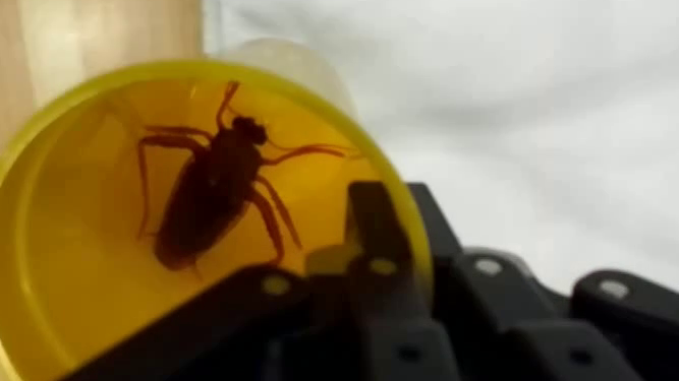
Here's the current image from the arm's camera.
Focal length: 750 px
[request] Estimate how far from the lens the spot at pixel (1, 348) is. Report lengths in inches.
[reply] 5.9 in
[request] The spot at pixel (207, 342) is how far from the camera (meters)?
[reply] 0.106 m
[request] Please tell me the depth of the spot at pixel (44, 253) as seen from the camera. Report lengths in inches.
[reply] 6.6 in
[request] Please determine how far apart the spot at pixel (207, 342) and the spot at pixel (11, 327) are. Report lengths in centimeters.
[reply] 7.0 cm
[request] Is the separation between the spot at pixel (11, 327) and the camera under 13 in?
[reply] Yep
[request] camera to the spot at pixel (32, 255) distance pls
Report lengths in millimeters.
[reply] 163 mm
